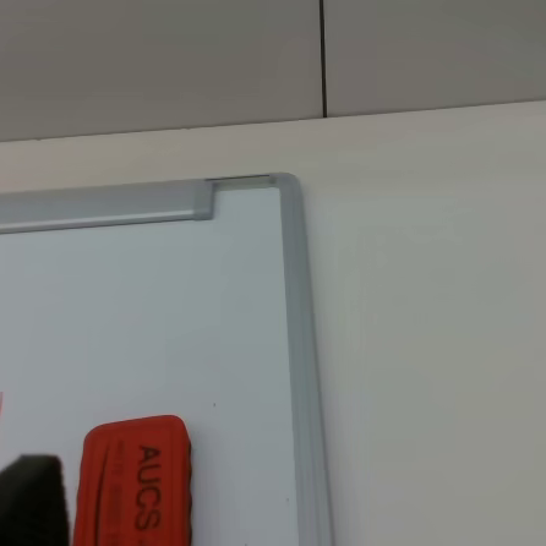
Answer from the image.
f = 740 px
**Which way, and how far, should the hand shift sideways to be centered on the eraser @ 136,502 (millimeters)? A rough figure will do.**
left: 81 millimetres

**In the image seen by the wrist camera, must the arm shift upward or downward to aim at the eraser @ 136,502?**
down

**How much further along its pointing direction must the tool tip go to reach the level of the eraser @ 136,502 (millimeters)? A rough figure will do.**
about 218 millimetres

